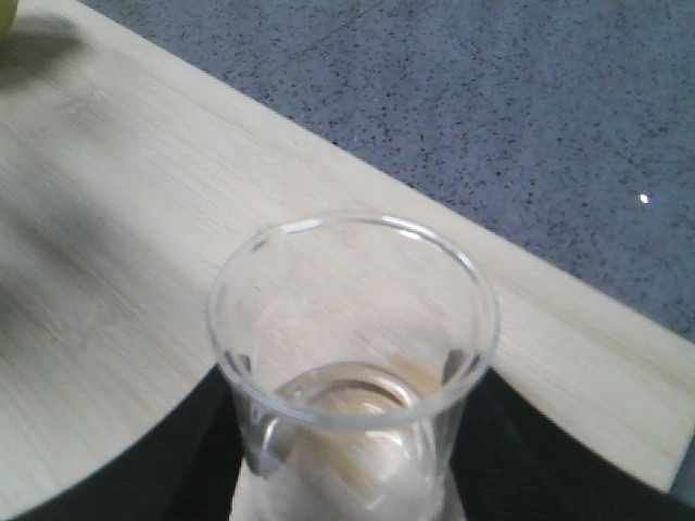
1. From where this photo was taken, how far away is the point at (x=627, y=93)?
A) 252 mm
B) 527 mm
A)
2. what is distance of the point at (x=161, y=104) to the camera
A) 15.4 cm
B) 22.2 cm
B)
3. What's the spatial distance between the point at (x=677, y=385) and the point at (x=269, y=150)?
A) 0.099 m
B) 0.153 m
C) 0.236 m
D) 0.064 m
B)
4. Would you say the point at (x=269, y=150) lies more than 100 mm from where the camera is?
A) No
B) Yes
B)
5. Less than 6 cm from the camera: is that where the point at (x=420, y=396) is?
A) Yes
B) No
B)
